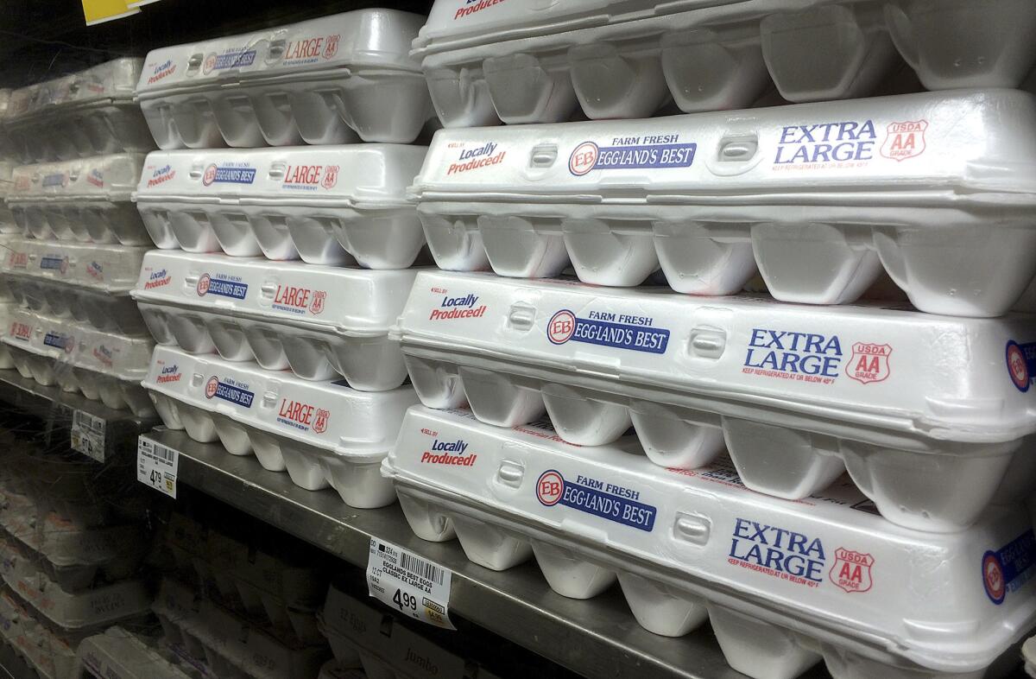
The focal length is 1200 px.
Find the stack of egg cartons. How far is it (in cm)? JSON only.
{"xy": [284, 242], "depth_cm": 105.3}
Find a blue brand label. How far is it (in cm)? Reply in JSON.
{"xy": [632, 155], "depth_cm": 78.5}
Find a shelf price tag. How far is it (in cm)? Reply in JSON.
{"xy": [409, 584], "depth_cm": 87.0}
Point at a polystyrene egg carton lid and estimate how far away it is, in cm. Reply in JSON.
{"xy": [284, 175], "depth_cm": 101.6}
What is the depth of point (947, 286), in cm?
68.9
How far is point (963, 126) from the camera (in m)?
0.669
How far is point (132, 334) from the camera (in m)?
1.254
